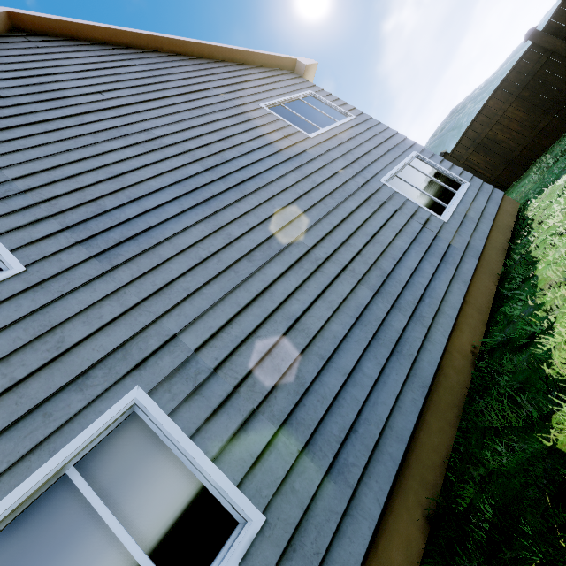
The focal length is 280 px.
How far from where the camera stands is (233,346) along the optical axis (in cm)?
272

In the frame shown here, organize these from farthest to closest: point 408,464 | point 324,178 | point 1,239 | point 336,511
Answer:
point 324,178
point 1,239
point 408,464
point 336,511

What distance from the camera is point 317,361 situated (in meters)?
2.84

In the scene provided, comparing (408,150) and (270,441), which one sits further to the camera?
(408,150)

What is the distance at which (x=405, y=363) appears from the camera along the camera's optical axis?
121 inches

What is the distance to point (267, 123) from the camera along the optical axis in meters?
5.53

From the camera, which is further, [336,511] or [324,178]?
[324,178]

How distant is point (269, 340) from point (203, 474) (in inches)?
47.5

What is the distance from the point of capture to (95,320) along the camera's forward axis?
101 inches

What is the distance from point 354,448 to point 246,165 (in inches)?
161

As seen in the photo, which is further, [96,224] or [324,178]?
[324,178]

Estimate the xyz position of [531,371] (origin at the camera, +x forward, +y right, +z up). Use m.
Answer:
(2.55, 2.24, -0.80)

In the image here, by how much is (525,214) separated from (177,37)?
815 centimetres

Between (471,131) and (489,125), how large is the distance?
43 centimetres

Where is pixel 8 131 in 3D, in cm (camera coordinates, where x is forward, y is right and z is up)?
(370, -359, 198)

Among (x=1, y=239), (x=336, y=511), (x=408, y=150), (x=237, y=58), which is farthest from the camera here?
(x=237, y=58)

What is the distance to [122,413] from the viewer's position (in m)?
2.20

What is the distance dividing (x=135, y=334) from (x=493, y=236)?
5.89 meters

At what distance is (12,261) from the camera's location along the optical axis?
268 cm

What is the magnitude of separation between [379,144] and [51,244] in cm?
618

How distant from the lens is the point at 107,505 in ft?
6.29

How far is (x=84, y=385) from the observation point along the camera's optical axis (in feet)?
7.36

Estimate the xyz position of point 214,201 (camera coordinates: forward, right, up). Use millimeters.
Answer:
(3861, -935, 1116)
